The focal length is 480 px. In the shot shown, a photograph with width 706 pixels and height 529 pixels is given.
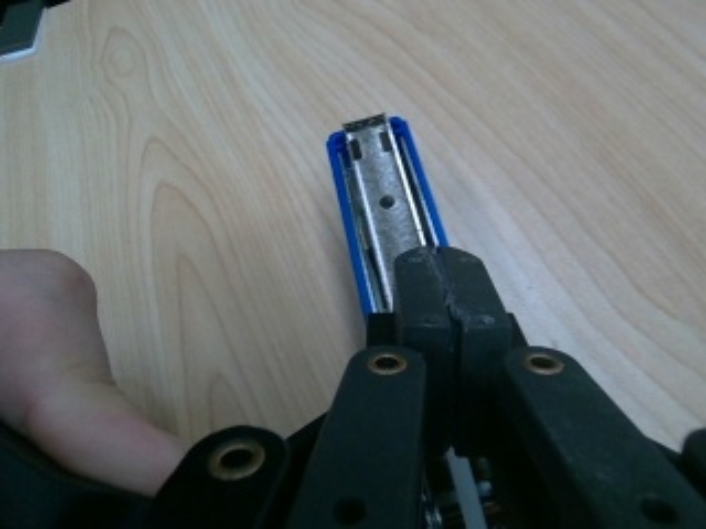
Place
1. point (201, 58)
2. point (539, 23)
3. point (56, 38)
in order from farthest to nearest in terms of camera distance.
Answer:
point (56, 38), point (201, 58), point (539, 23)

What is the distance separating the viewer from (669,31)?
18.8cm

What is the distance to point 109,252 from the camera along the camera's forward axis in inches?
7.37

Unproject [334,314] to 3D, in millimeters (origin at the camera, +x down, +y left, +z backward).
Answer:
(16, 5, -155)

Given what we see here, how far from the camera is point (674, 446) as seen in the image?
11.5cm

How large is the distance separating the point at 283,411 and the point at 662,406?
105mm

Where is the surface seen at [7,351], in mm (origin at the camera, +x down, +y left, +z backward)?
(17, 68, -102)

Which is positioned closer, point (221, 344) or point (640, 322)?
point (640, 322)

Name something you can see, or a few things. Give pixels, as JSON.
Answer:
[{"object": "open stapler", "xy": [389, 208]}]

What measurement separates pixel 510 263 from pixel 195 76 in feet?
0.570

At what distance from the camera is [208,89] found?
0.226m

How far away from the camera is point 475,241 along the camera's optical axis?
0.516ft

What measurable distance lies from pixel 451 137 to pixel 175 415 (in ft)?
0.444

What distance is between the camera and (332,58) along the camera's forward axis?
0.722ft

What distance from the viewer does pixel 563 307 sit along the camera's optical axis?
0.139m

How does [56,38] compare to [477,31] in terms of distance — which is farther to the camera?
[56,38]

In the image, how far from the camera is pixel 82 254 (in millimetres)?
190

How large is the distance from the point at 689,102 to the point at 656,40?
3.7 cm
